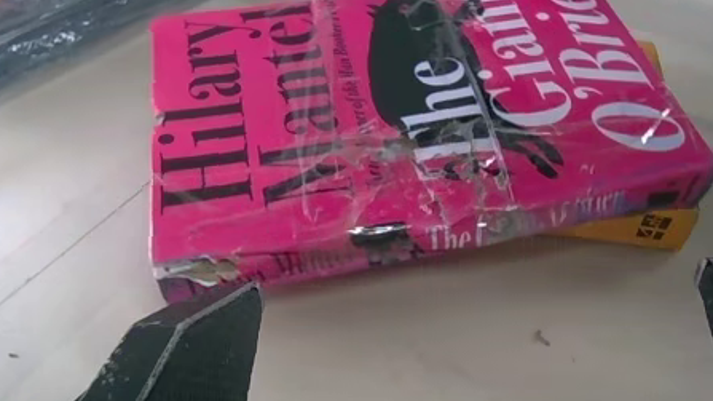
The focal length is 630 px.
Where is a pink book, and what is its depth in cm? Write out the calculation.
Pixel: (364, 130)
Edge pixels: (153, 160), (663, 85)
Span in pixels = √((663 - 153)² + (160 - 85)²) = 515 px
Real span ≈ 18.9 cm
Distance = focal length × real span / span in pixels = 630 × 18.9 / 515 = 23.1 cm
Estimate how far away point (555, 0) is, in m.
0.275
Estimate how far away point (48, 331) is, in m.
0.213
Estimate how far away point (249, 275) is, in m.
0.196
